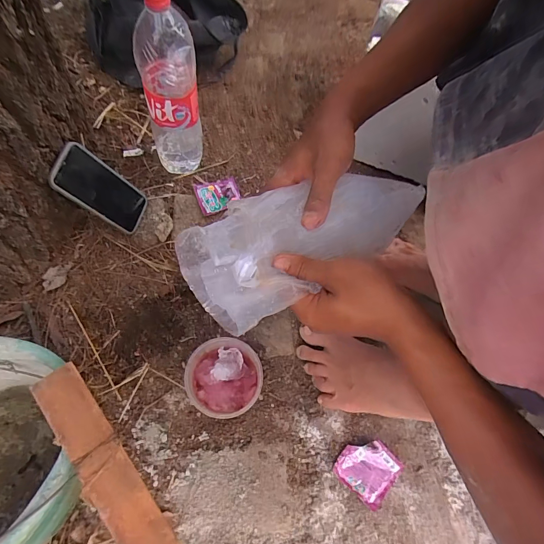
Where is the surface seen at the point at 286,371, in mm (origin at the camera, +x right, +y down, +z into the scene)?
(20, 148, 543)

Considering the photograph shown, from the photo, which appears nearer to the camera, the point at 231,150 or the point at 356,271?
the point at 356,271

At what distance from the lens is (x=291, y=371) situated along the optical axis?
0.543m

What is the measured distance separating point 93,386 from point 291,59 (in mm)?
876

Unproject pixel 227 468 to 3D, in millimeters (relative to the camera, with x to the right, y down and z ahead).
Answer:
(-61, 262, 476)

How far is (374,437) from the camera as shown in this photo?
52.8 cm

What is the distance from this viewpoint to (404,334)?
290 mm

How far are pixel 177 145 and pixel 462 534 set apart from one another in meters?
0.760

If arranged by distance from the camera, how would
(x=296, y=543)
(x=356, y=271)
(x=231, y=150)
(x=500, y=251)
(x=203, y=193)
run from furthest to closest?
(x=231, y=150) → (x=203, y=193) → (x=296, y=543) → (x=356, y=271) → (x=500, y=251)

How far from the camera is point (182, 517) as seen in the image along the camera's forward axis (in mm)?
453

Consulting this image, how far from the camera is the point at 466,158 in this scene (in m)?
0.228

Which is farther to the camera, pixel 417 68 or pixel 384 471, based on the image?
pixel 384 471

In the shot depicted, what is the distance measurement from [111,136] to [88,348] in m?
0.481

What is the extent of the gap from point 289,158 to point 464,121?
0.167 metres

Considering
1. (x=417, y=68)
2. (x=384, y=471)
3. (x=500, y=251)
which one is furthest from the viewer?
(x=384, y=471)

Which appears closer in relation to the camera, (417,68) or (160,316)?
(417,68)

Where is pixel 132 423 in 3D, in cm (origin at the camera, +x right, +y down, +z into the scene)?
(-20.1, 21.7, 50.2)

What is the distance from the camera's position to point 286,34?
0.985m

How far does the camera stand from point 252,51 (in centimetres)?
93.9

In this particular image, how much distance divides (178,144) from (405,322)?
57.5cm

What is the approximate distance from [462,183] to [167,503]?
491mm

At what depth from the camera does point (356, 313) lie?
30.4cm

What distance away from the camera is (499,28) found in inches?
12.06
